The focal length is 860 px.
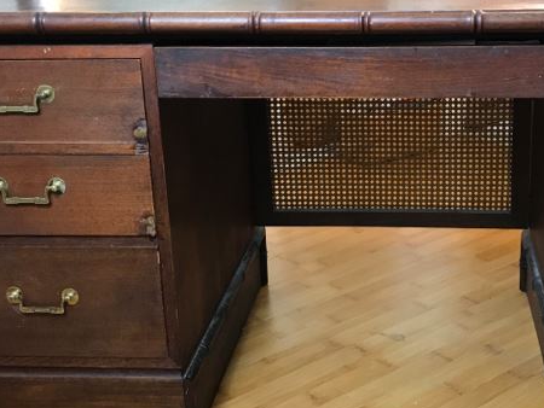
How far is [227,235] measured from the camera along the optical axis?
5.52 feet

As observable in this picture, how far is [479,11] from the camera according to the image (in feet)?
3.59

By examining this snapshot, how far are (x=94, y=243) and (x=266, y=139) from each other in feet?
2.09

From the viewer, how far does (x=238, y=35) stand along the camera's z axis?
1.18 meters

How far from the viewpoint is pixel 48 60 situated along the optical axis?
122 centimetres

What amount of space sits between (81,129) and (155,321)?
315 mm

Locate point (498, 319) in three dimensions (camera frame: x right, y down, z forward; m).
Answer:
(0.48, 0.24, 1.78)

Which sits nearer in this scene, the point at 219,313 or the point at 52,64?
the point at 52,64

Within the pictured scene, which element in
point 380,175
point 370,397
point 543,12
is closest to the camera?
point 543,12

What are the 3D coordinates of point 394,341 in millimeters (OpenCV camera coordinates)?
(249, 277, 1728)

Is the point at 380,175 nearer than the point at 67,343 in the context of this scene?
No

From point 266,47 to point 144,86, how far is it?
18 cm

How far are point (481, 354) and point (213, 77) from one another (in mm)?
824

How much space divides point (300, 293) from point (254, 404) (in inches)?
17.5

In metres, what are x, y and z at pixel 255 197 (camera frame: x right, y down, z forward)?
(-0.03, -0.02, 1.92)

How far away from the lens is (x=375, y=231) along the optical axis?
2.27 metres

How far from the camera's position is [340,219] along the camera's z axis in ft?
6.26

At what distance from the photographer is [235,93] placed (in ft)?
3.95

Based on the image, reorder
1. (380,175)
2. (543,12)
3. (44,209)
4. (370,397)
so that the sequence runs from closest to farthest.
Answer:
(543,12) → (44,209) → (370,397) → (380,175)

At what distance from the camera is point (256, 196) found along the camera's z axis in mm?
1916

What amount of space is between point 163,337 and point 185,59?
439 millimetres

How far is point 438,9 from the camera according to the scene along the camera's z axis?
3.70 feet

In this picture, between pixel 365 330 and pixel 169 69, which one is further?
pixel 365 330
